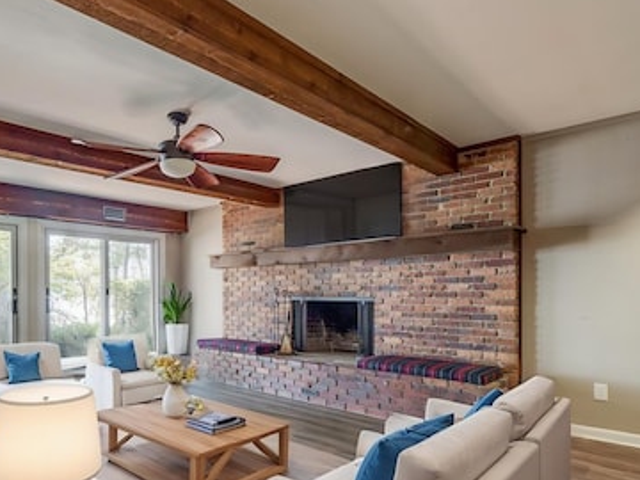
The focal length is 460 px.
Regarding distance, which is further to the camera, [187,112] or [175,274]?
[175,274]

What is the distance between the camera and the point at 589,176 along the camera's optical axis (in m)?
4.23

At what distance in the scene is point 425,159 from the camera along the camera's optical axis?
4.11 m

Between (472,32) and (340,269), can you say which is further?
(340,269)

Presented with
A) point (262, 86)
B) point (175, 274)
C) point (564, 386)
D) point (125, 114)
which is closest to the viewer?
point (262, 86)

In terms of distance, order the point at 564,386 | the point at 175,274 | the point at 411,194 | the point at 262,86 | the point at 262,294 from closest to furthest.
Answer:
the point at 262,86 → the point at 564,386 → the point at 411,194 → the point at 262,294 → the point at 175,274

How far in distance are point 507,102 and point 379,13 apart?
62.9 inches

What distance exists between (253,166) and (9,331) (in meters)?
4.03

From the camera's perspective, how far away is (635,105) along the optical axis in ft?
12.7

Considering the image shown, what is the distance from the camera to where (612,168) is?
13.6 feet

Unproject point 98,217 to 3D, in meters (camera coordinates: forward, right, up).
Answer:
(5.81, -2.97, 0.30)

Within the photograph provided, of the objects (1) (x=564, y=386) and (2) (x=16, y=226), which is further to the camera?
(2) (x=16, y=226)

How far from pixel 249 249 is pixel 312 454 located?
130 inches

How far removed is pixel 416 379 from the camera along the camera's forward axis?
421 centimetres

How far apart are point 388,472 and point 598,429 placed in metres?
3.20

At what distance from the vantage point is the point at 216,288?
670 cm

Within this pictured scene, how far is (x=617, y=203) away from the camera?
4.11m

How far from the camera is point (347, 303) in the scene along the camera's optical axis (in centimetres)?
540

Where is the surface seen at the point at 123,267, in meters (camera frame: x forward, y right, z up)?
(6.51, -2.96, -0.41)

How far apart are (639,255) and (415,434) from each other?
3084 millimetres

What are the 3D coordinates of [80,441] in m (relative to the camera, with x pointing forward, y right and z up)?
(1.16, -0.68, -0.57)

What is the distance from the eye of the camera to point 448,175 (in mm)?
4702

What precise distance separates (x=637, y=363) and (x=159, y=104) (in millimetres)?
4010
